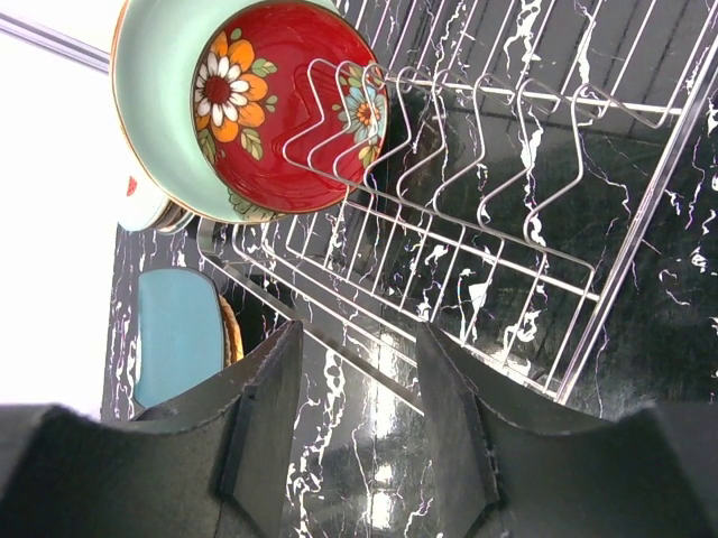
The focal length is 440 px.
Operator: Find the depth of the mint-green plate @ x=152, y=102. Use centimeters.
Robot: 29.8
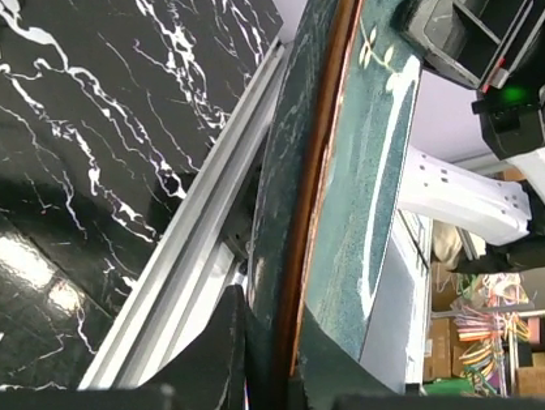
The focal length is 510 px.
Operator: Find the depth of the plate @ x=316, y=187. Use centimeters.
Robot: 8.7
